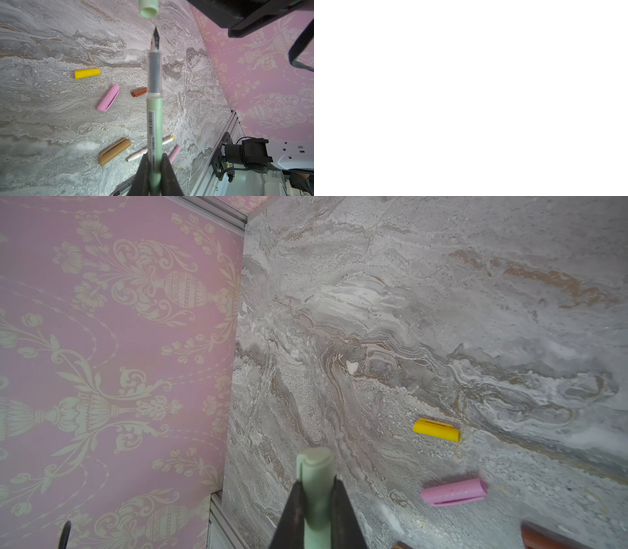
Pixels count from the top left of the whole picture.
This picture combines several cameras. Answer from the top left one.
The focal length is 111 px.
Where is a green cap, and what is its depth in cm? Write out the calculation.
Location: (148, 8)
Edge pixels: (138, 9), (158, 9)
Apparent size = 158 - 138 = 20 px
Physical size ≈ 1.2 cm
Depth = focal length * physical size / apparent size = 111 * 1.2 / 20 = 6.7 cm
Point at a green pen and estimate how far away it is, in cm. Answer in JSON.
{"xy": [153, 119], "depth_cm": 7.7}
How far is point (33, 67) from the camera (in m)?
0.161
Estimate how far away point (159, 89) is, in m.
0.076
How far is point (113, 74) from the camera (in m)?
0.235
